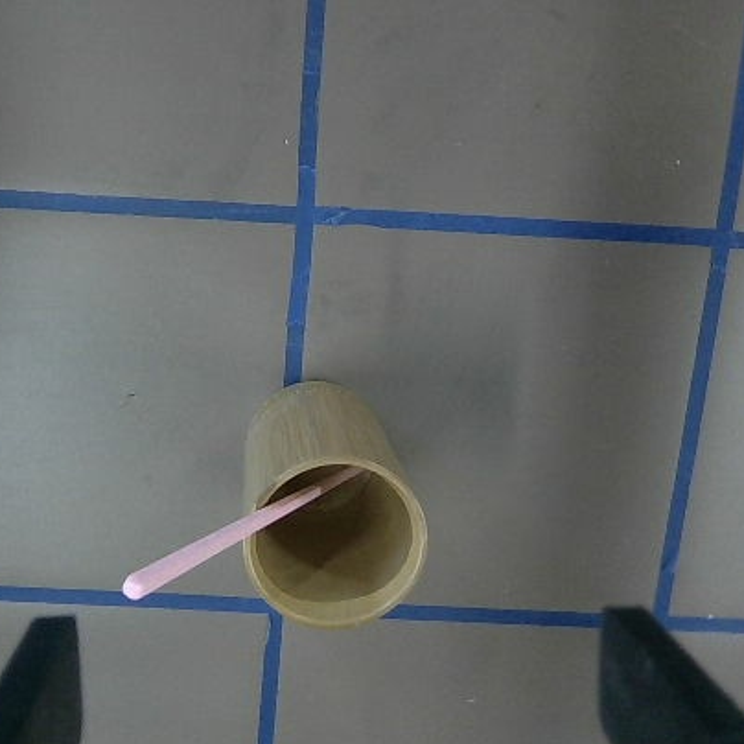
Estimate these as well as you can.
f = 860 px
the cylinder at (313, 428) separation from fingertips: 0.26 m.
